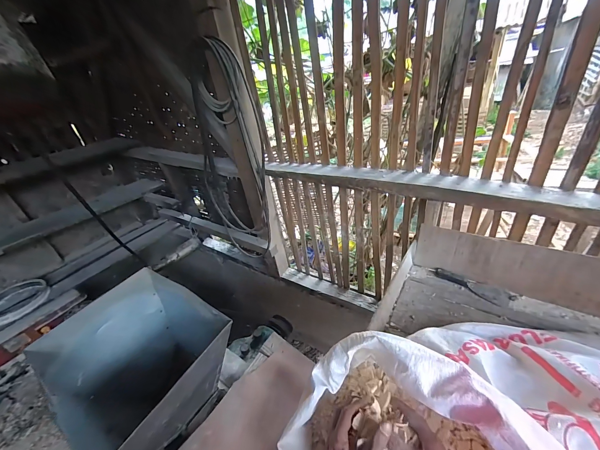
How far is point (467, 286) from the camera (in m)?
0.77
